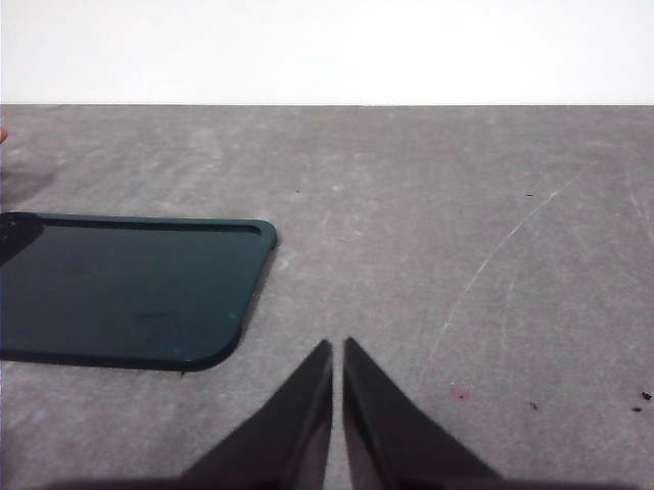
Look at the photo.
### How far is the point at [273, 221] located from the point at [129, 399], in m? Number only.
0.198

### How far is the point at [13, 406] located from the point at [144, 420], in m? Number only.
0.076

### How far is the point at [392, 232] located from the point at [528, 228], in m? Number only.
0.114

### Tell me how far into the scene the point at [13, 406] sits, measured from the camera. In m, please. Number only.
0.251

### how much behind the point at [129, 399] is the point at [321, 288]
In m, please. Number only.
0.077

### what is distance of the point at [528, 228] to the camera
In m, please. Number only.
0.389

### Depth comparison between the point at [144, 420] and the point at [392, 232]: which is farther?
point at [392, 232]

